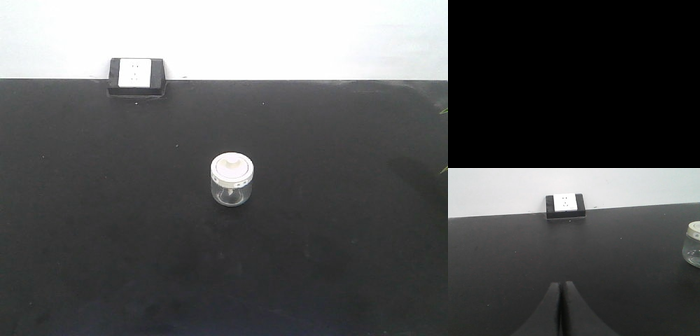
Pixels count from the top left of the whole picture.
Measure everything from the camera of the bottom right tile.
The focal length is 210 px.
The axial distance from the jaws to the glassware at (693, 244) is 28.1 cm.
In this image, the glassware at (693, 244) sits on the gripper's right.
